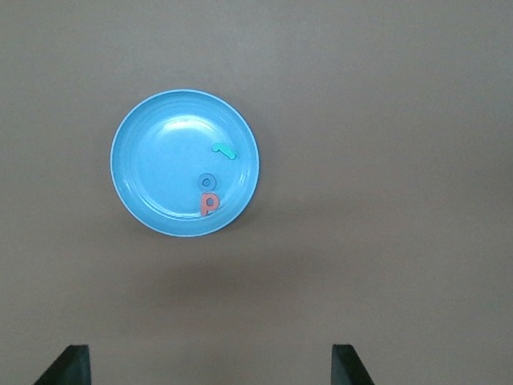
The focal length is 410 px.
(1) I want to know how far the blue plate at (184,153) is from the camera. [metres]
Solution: Approximately 0.563 m.
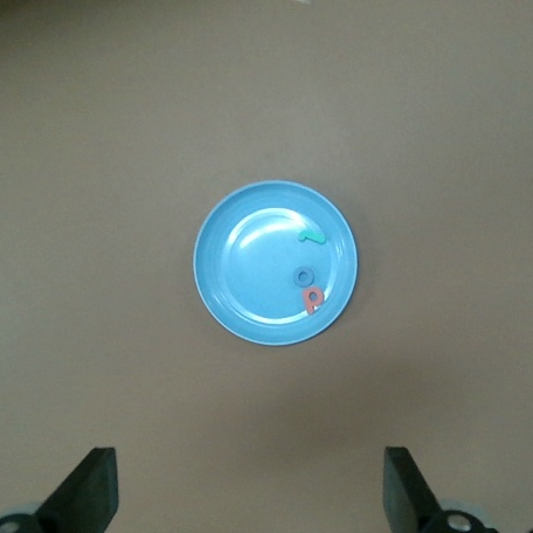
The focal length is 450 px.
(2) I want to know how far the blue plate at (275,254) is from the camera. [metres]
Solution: Approximately 0.563 m.
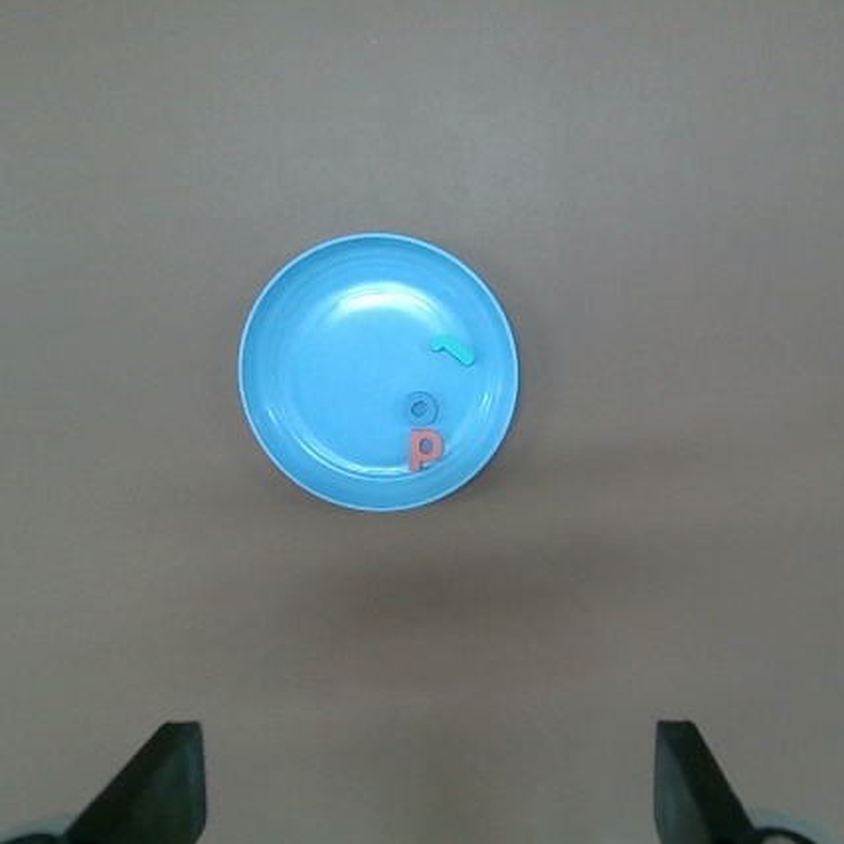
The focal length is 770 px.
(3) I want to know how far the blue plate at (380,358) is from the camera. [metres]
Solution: Approximately 0.560 m.
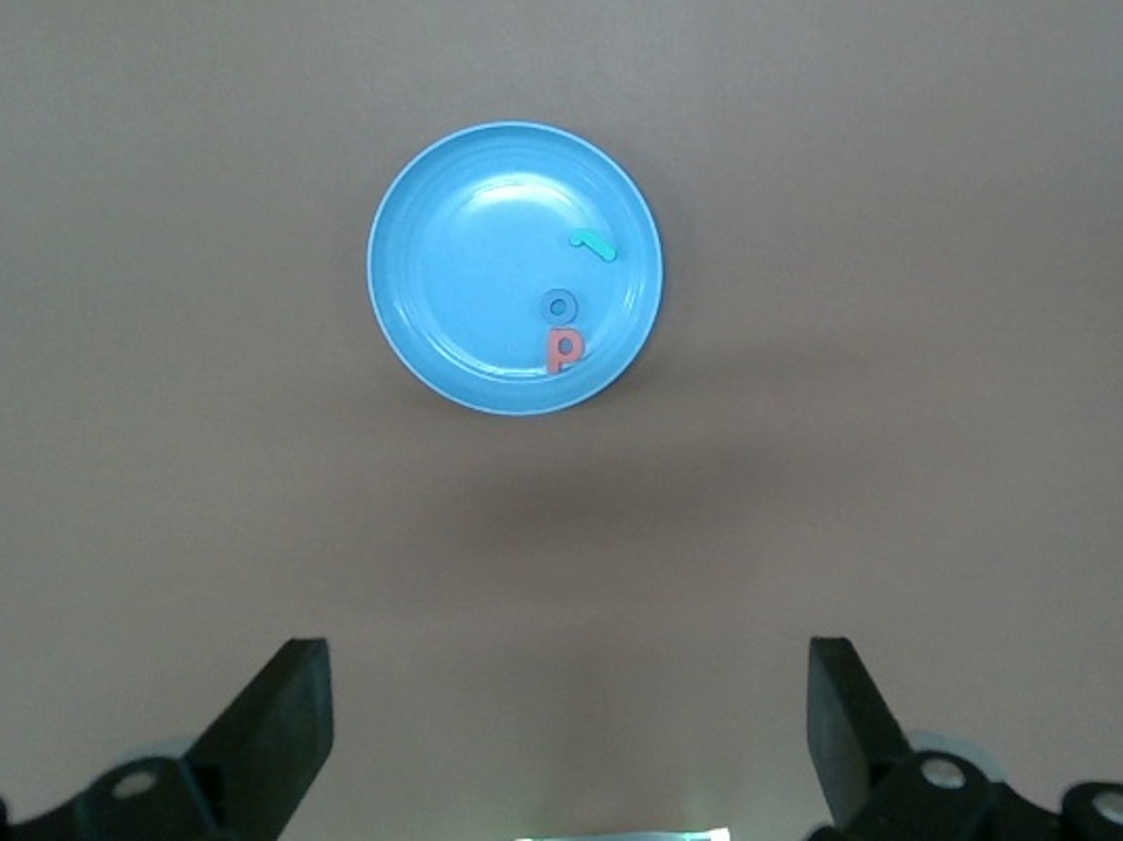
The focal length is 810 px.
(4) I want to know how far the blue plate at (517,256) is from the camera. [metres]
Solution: Approximately 0.562 m.
